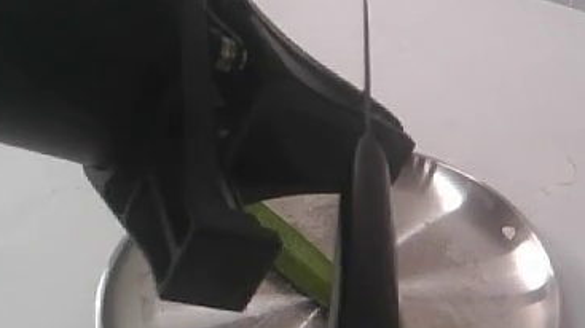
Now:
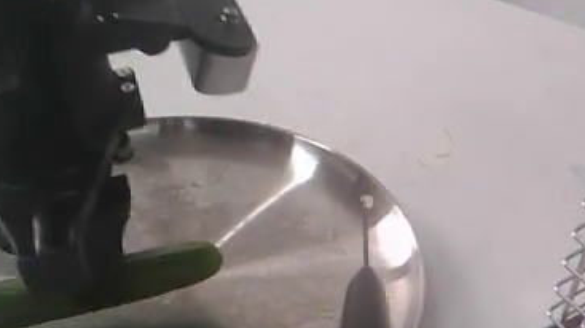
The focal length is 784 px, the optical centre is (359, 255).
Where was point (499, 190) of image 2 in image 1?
out of view
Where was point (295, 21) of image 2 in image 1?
[424, 49]
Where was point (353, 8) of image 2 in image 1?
[479, 36]
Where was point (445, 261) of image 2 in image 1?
[572, 291]
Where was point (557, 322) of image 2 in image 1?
out of view
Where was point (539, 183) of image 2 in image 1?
out of view
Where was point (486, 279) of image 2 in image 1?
out of view
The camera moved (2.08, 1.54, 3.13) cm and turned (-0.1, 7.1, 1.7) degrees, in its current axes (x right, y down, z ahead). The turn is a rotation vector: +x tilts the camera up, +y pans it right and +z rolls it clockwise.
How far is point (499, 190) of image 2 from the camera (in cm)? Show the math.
Match in image 1: out of view, so can't triangulate
Depth by eye ≈ 54.6 cm
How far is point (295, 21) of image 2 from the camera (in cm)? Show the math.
Match in image 1: (424, 49)
Lens distortion: small
Corrected for the turn = (424, 49) rotated by (0.1, -7.1, -1.7) degrees = (321, 48)
Parallax in y = 48 - 21 = 27 px
Pixels from centre = 48 - 255 = -207 px
Depth = (focal length · move down - pixels from centre · move ahead) / parallax = (784 · 1.54 - (-207) · 3.13) / 27 = (1207.36 - (-647.91)) / 27 = 1855.27 / 27 = 68.7 cm
